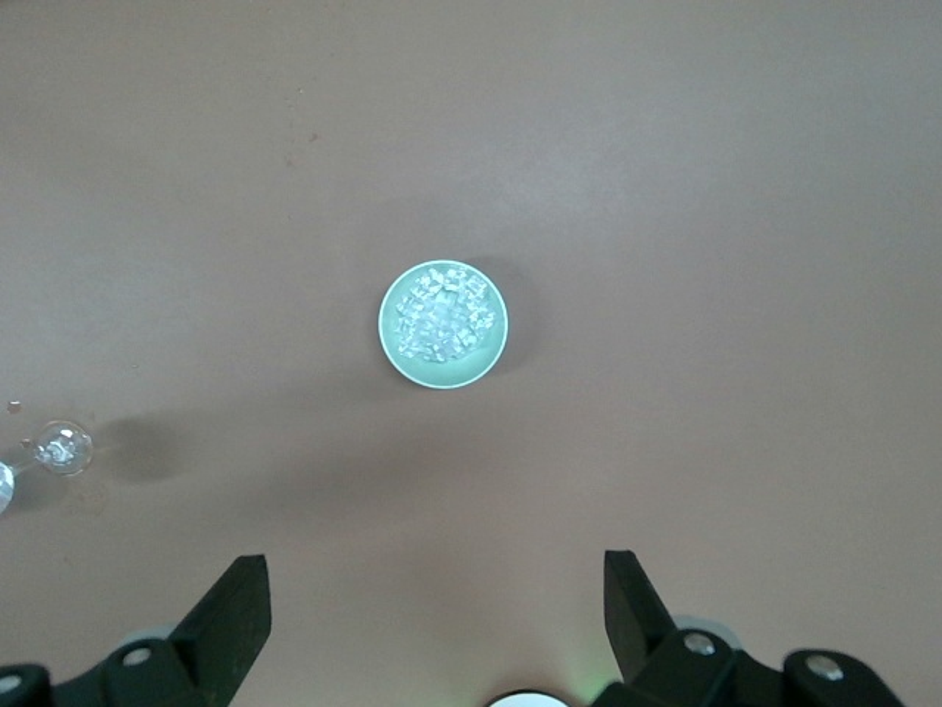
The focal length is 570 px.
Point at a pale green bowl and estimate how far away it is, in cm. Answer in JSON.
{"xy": [452, 374], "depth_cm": 61.3}
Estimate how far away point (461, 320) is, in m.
0.614
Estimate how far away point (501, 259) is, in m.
0.633
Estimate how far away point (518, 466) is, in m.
0.671
